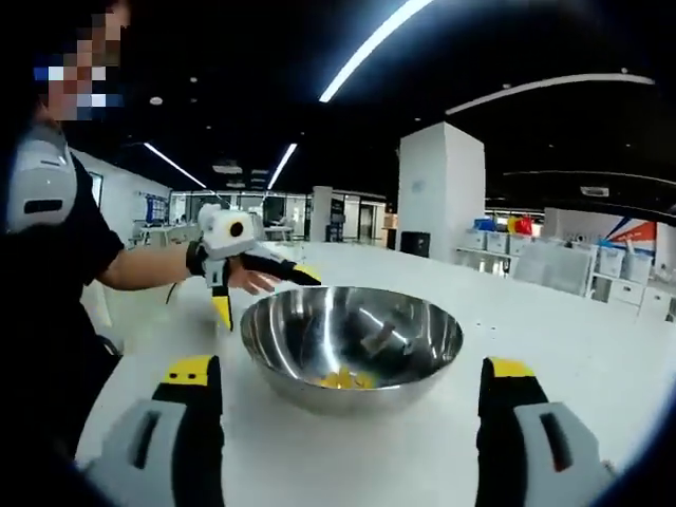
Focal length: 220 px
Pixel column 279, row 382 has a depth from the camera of 12cm.
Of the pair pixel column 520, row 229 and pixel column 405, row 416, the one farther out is pixel column 520, row 229.
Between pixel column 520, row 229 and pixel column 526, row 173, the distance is 334cm.
